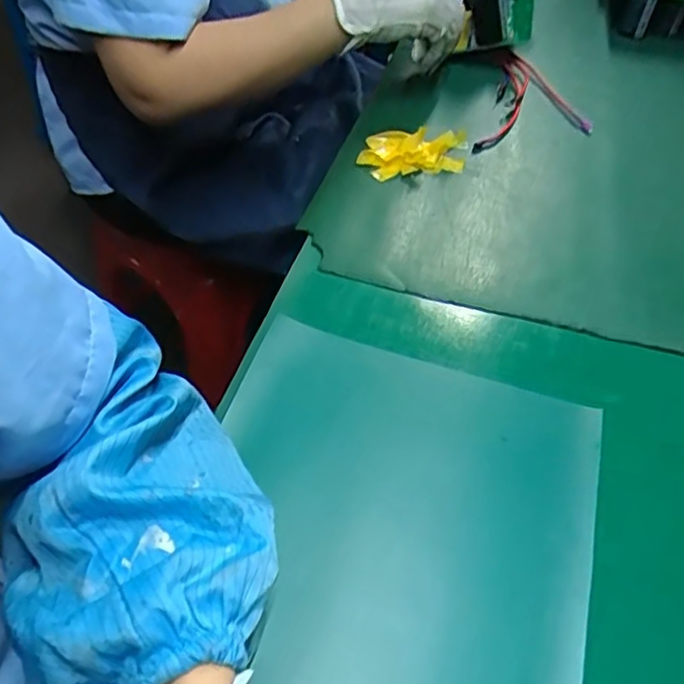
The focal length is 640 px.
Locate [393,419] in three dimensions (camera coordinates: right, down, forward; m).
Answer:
(0.034, 0.051, 0.420)

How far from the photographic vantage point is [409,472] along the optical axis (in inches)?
15.79

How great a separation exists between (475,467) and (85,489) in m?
0.23

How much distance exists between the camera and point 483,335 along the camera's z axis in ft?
1.53

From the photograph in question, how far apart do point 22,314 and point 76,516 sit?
0.09 m

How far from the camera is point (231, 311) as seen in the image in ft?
3.02

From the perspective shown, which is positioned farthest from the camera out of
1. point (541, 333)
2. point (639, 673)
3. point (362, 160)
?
point (362, 160)

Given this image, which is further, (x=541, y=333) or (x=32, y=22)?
(x=32, y=22)

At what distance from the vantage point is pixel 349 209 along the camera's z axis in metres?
0.54

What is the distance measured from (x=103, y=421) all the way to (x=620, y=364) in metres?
0.34

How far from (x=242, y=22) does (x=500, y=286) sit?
0.43 metres

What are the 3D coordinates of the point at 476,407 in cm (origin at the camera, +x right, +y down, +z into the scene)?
(8.9, 4.3, 42.1)

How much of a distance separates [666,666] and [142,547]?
299 mm

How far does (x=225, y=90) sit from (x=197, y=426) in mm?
537

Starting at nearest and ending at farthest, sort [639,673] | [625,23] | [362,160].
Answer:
[639,673] → [362,160] → [625,23]

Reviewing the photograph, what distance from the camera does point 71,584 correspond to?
0.29 m

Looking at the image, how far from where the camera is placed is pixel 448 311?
0.48 m

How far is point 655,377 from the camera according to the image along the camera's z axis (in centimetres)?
44.1

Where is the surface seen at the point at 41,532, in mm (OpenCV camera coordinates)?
(-135, 86, 288)

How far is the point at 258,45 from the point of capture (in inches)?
27.91

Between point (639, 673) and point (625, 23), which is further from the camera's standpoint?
point (625, 23)

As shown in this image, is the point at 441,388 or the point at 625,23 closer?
the point at 441,388

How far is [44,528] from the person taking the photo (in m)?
0.29
